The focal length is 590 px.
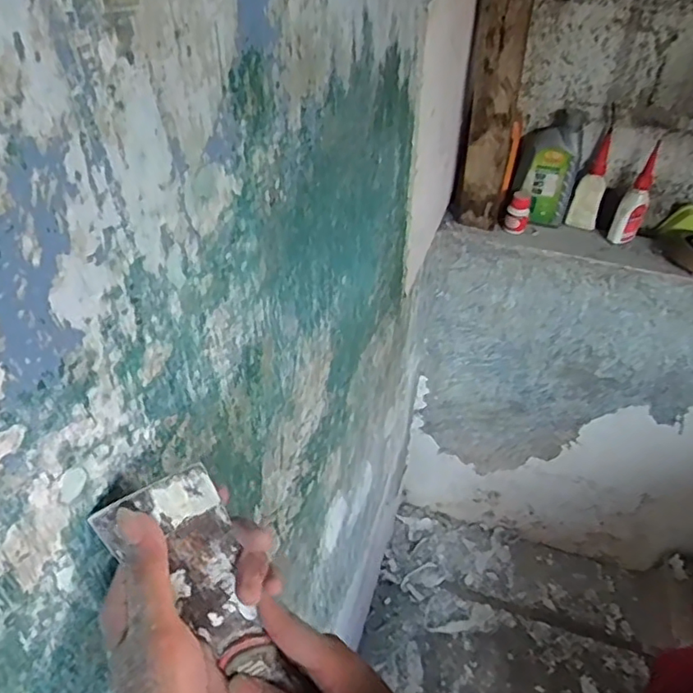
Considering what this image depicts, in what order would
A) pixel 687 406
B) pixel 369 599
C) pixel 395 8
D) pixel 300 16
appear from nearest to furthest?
pixel 300 16 → pixel 395 8 → pixel 687 406 → pixel 369 599

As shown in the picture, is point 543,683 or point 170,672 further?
point 543,683

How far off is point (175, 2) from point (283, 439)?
0.36m

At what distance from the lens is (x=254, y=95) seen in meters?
0.35

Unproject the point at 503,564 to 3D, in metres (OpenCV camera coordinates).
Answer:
(0.425, 0.589, 1.592)

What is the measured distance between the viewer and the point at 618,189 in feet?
3.59

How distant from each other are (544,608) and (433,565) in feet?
0.98

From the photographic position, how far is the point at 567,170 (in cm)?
108.5

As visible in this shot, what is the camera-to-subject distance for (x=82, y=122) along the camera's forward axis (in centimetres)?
22.7

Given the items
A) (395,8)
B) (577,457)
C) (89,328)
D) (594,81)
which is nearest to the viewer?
(89,328)

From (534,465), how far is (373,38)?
116.5 cm

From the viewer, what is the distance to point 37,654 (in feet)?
0.89

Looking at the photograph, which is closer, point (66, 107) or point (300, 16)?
point (66, 107)

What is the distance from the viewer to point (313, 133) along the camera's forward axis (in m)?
0.45

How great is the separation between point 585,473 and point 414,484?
0.46 m

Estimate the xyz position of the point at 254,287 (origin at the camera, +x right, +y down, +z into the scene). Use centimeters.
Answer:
(-6.4, -4.0, 40.6)

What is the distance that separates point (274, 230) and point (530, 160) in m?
0.82

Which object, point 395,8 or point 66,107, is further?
point 395,8

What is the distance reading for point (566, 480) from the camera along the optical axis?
1.43 metres

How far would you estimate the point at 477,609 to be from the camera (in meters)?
1.53

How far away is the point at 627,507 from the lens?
1417 mm

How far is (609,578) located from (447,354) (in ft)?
2.58

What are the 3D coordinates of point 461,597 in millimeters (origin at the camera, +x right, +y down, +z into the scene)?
(302, 658, 1544)
